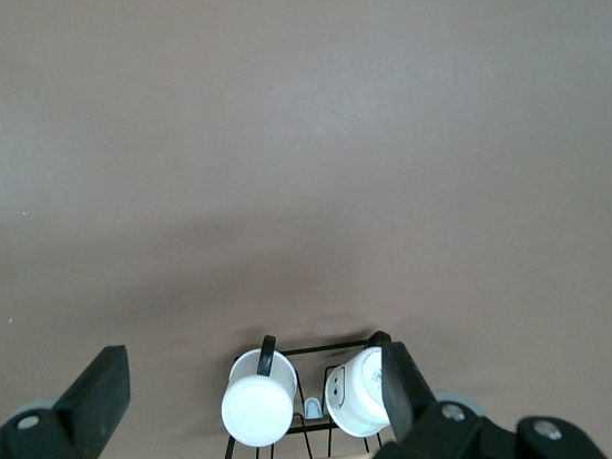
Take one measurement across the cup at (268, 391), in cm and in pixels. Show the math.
True size ≈ 8.2 cm
Opposite edges: (227, 386), (294, 395)
Apparent size = √((294 - 227)² + (395 - 386)²) = 68 px
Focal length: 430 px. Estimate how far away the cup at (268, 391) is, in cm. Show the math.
Depth = focal length · true size / apparent size = 430 · 8.2 / 68 = 51.9 cm
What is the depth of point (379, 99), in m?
0.61
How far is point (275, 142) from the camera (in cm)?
62.3
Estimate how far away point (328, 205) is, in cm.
63.1
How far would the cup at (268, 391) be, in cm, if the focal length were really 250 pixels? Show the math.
Depth = focal length · true size / apparent size = 250 · 8.2 / 68 = 30.1 cm
